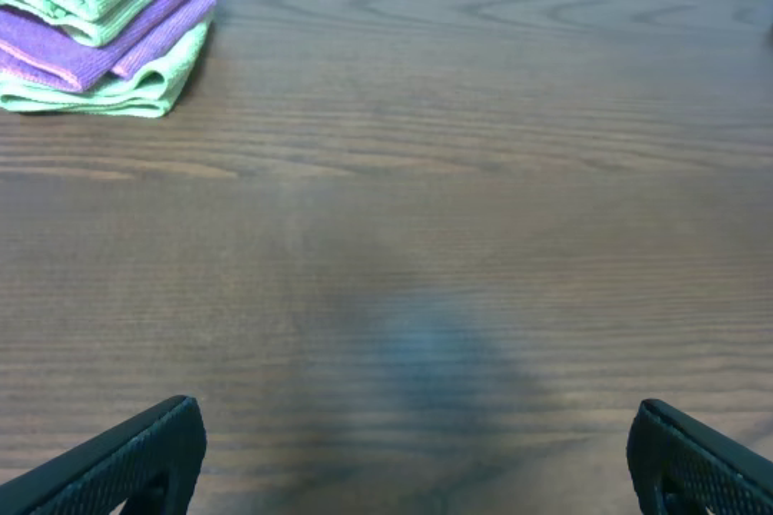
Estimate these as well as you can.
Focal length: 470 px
### Should the end effector go left or right so it's aligned with the purple cloth at column 3, row 42?
Left.

### For the hand to aim right at the purple cloth at column 3, row 42, up or down according to its camera?
Up.

### The purple cloth at column 3, row 42 — how far ahead of the fingertips along the approach axis? (Unit: mm)
~239 mm.

